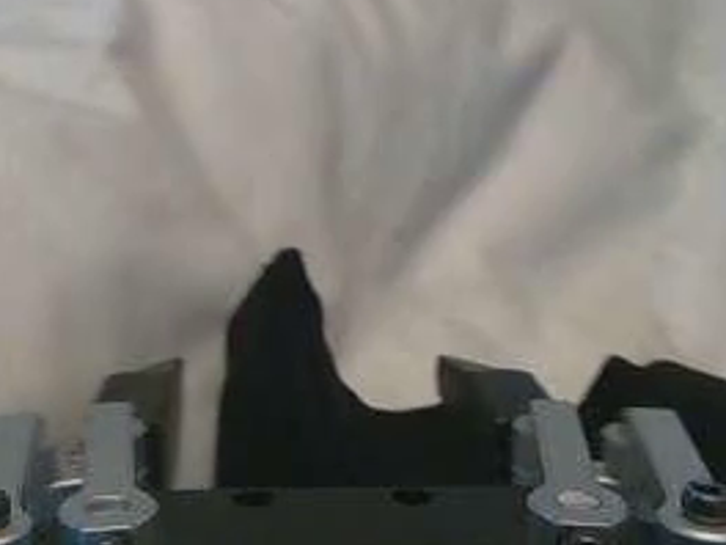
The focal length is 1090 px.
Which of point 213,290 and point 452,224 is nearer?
point 213,290

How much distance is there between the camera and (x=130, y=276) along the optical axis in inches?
8.94

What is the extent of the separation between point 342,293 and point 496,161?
13.4 centimetres

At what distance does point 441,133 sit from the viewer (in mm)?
401

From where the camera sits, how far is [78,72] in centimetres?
27.5

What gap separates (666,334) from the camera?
0.397m

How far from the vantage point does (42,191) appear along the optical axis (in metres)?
0.225

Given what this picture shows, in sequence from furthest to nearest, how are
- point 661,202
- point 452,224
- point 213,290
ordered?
1. point 661,202
2. point 452,224
3. point 213,290

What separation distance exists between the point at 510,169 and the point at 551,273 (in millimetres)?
53

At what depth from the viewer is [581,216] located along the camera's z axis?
432 mm

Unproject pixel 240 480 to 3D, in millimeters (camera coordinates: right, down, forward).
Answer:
(-26, 43, 230)

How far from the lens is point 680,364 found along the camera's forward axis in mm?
362

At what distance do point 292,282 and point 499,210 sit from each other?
0.561 ft

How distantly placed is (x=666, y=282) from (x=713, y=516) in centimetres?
29.0

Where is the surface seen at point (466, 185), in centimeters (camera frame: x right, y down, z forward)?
(3.8, -3.3, 40.8)

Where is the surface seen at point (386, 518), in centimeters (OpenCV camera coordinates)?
(0.3, 3.2, 14.6)

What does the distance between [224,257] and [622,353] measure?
165 mm

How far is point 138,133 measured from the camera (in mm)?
270

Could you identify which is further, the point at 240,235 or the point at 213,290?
the point at 240,235

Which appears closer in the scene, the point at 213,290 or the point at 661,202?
the point at 213,290

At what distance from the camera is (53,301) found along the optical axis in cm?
20.1

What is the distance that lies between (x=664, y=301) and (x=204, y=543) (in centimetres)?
30.3

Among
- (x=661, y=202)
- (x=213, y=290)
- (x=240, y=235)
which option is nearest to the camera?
(x=213, y=290)
